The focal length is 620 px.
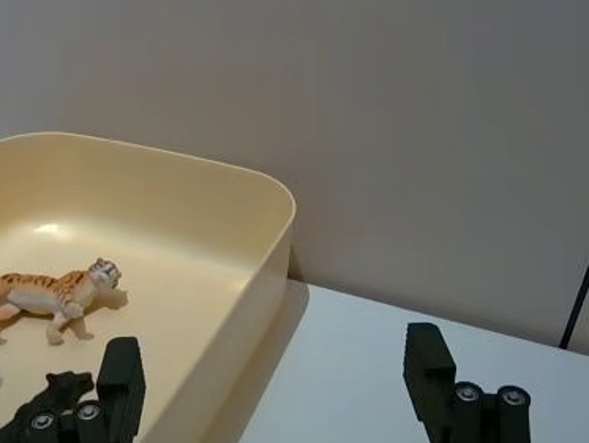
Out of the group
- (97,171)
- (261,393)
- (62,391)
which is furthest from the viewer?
(97,171)

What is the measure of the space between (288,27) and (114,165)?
0.17m

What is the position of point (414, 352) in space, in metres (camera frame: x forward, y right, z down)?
(0.169, 0.032, 0.035)

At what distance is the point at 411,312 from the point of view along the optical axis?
0.44m

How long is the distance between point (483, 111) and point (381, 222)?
0.332ft

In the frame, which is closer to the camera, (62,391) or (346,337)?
(62,391)

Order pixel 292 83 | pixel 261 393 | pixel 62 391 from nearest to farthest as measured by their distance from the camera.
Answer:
pixel 62 391 < pixel 261 393 < pixel 292 83

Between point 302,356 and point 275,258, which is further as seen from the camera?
point 302,356

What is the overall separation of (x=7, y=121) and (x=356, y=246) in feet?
0.97

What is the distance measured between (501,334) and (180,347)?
0.700ft

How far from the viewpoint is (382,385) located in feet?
1.26

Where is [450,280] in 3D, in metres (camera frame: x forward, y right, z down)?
(0.430, 0.106, 0.040)

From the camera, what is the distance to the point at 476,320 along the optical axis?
0.44 m

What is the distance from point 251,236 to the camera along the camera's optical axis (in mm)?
442

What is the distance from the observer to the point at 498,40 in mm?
345

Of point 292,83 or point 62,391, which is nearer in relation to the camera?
point 62,391

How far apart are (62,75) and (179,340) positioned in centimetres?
21.3

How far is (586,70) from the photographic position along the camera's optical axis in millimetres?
340

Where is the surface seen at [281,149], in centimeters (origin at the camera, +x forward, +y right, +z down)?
(42.2, -0.9, -4.9)

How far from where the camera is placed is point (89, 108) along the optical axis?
0.45 meters

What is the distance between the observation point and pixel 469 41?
0.35 m

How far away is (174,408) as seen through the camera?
0.27 m

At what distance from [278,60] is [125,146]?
136mm
